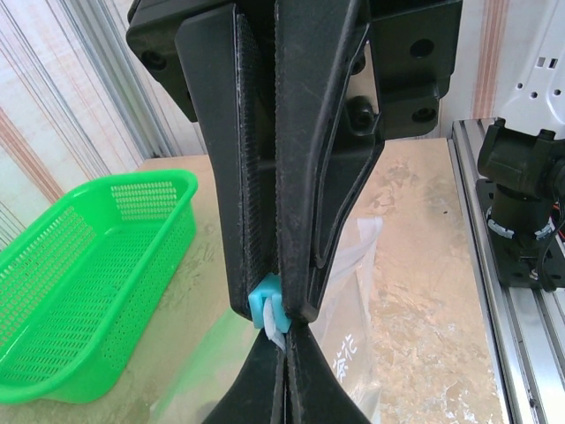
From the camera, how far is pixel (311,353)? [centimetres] Approx. 7.1 cm
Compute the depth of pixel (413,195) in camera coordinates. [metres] Approx. 0.545 m
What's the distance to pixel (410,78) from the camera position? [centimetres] Approx. 11.3 cm
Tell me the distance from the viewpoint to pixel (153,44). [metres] Approx. 0.104 m
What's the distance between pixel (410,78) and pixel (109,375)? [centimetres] Approx. 42.6 cm
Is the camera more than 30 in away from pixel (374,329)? Nope
